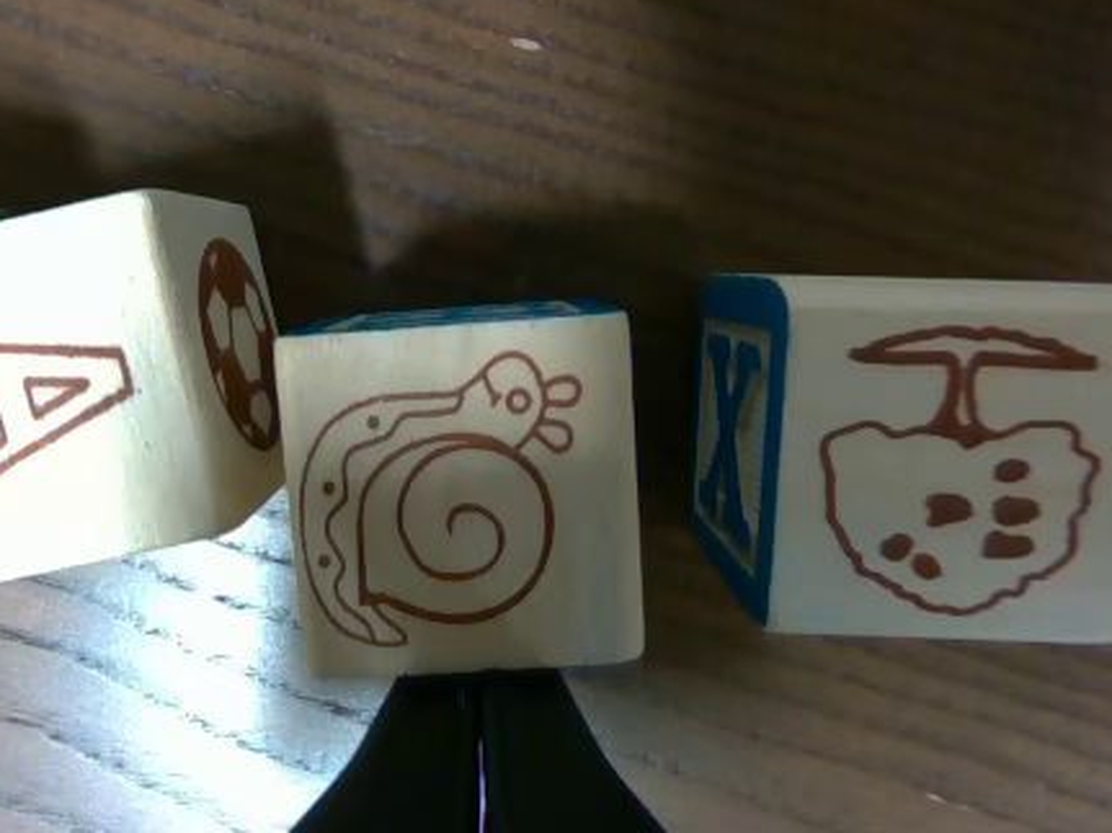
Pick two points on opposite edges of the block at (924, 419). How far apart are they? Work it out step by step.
Physical span: about 3.0 cm
Opposite edges: (917, 636), (929, 281)
Span in pixels = sqrt((929 - 917)^2 + (636 - 281)^2) = 355 px
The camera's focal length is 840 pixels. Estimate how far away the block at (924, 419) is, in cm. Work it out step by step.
Depth = focal length * physical span / span in pixels = 840 * 3.0 / 355 = 7.1 cm
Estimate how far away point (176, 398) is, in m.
0.070
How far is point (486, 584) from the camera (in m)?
0.072
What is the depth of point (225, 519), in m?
0.072
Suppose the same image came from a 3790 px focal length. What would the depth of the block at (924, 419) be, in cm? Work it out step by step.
Depth = focal length * physical span / span in pixels = 3790 * 3.0 / 355 = 32.0 cm
